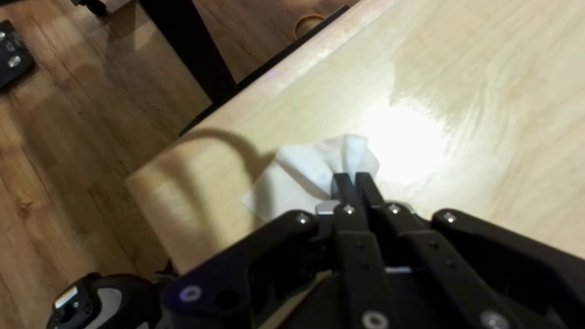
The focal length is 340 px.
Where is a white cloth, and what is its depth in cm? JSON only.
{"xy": [292, 183], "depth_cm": 17.9}
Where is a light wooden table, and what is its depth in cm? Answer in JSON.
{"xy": [502, 91], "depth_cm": 18.2}
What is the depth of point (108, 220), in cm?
101.4
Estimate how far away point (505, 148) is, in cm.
17.3
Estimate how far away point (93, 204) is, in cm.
103.6
